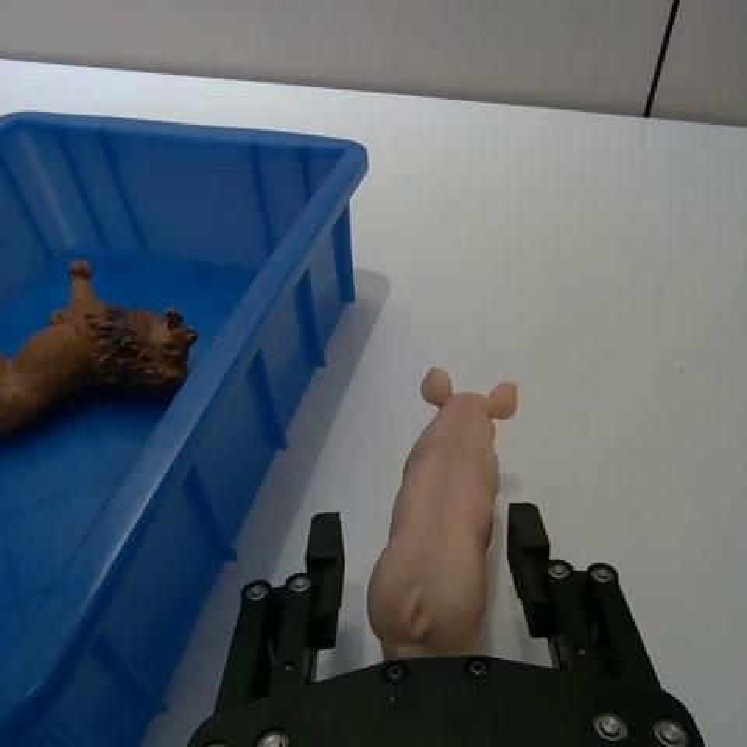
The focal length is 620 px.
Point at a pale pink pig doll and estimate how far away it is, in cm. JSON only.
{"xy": [441, 522], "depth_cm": 15.5}
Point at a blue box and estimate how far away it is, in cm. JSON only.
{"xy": [164, 131], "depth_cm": 27.0}
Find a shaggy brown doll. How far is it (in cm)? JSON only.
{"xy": [63, 368], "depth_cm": 23.7}
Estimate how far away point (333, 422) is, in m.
0.246
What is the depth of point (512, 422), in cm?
25.0
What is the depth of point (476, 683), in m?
0.108
